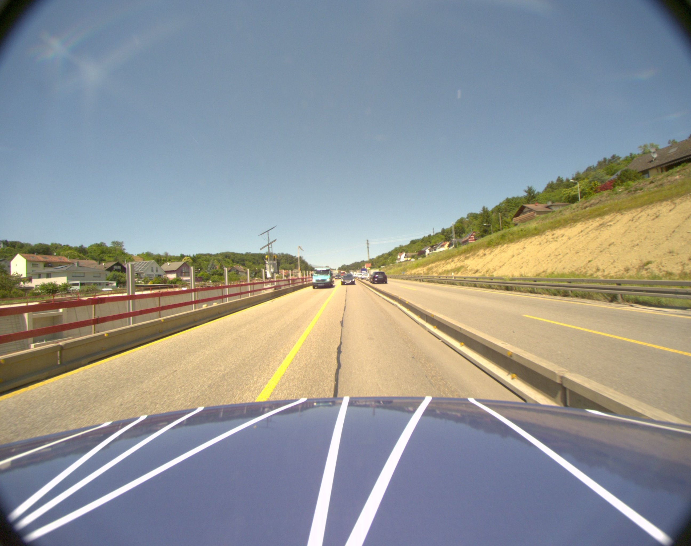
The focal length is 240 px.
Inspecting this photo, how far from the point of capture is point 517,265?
22.6 meters

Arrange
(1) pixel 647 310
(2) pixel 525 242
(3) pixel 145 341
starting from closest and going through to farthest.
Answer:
(3) pixel 145 341, (1) pixel 647 310, (2) pixel 525 242

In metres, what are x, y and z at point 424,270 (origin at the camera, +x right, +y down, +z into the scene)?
(15.68, -1.04, 48.79)

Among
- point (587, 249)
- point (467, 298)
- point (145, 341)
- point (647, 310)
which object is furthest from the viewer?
point (587, 249)

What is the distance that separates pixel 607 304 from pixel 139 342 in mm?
15661

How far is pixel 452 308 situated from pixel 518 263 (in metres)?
17.0

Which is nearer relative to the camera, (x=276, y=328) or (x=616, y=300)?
(x=276, y=328)

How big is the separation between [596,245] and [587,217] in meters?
6.91

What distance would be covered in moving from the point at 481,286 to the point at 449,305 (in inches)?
356

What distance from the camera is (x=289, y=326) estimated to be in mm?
7806

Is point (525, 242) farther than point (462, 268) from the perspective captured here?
No

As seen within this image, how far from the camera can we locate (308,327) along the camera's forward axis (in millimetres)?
7560

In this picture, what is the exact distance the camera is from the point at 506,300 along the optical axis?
12311 millimetres

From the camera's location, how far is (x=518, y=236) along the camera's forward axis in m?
29.1

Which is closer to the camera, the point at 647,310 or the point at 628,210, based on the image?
the point at 647,310

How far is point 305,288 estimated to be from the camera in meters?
27.0

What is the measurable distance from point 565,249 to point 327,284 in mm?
20530

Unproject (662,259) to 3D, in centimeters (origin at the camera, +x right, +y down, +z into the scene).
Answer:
(1566, -83, 1204)

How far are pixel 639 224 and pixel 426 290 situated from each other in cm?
1392

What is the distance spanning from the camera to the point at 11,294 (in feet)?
133

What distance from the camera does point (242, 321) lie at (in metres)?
9.09

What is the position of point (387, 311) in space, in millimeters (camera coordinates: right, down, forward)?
(1712, 1494, 10218)

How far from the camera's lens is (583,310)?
28.8 ft
